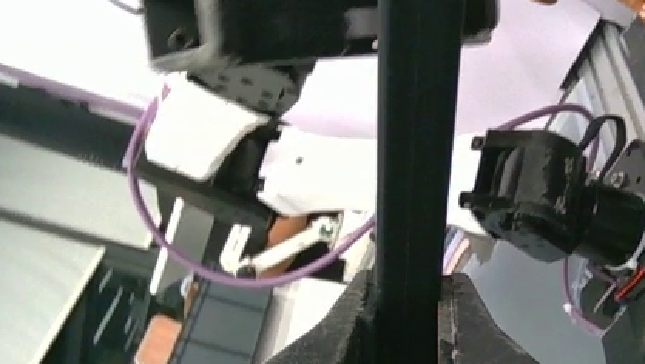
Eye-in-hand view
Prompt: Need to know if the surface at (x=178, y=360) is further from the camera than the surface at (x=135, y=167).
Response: yes

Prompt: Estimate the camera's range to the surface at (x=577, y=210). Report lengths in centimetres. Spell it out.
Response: forty-six centimetres

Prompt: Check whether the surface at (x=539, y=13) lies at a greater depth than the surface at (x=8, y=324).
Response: no

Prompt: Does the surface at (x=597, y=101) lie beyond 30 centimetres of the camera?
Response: yes

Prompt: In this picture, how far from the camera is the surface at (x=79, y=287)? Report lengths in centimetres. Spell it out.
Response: three hundred three centimetres

